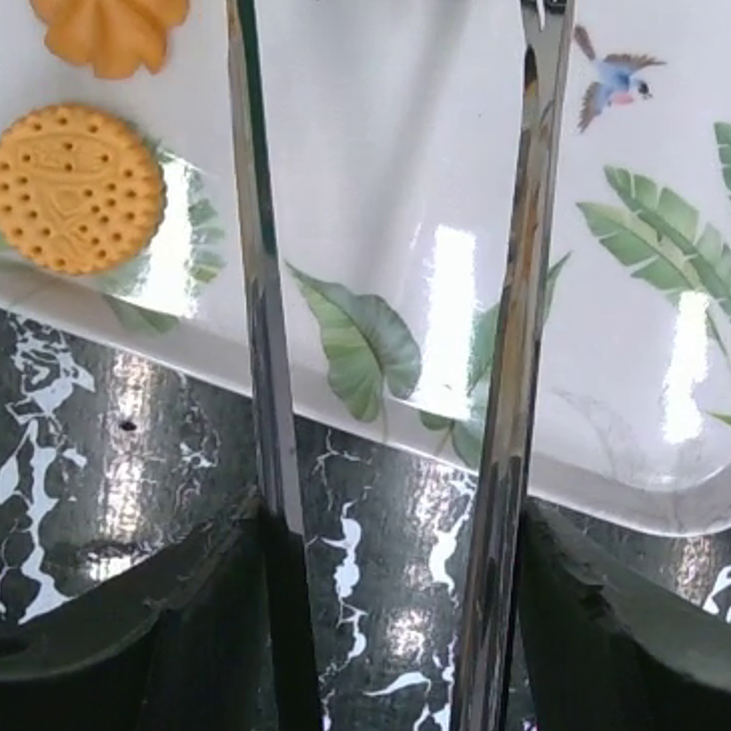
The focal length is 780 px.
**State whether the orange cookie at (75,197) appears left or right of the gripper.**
Left.

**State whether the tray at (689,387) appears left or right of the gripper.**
Right.

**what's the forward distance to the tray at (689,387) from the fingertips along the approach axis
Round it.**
10cm.

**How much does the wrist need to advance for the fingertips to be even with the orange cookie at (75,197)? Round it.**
10cm.

